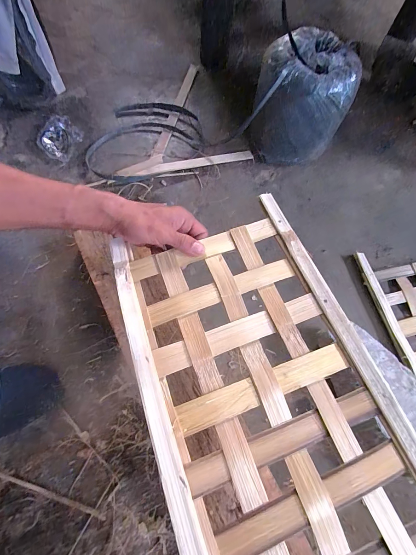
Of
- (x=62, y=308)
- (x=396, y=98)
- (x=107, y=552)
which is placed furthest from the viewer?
(x=396, y=98)

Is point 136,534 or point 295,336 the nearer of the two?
point 295,336

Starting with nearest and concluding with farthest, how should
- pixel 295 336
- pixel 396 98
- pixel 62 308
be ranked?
1. pixel 295 336
2. pixel 62 308
3. pixel 396 98

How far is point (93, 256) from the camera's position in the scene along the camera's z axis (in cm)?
48.2

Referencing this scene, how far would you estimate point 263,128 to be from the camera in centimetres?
57.6

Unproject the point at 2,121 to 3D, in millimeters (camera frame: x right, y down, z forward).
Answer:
(-483, -365, 660)

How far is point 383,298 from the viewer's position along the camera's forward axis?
0.513 metres

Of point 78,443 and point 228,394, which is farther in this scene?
point 78,443

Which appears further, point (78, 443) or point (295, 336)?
point (78, 443)

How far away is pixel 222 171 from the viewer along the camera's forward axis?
0.619 meters

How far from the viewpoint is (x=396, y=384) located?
40.3cm

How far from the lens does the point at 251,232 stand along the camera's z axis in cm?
36.6

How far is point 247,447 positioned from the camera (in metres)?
0.262

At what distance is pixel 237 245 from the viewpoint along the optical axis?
0.356 metres

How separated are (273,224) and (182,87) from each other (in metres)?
0.568

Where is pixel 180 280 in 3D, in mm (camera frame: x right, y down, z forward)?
(-33, 4, 340)

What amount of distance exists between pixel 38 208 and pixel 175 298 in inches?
7.04

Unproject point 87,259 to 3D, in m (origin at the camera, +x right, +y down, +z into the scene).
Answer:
(-0.205, -0.031, 0.477)

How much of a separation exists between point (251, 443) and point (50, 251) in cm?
47.3

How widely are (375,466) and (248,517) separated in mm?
123

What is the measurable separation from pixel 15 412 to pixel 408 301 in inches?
26.49

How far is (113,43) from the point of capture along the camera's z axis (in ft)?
2.774

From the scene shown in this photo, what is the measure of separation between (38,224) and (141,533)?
0.411 m
